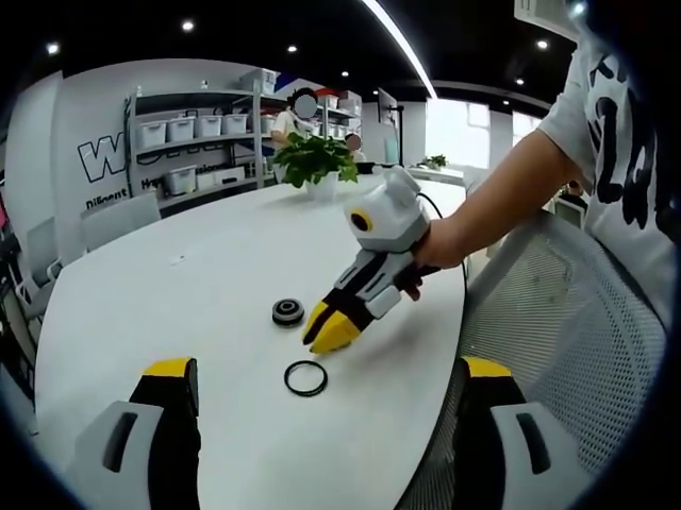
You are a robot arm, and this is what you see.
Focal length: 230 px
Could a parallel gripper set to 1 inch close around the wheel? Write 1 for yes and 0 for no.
0
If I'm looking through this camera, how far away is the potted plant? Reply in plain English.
Its depth is about 32.9 inches.
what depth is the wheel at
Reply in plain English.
Maybe 11.0 inches.
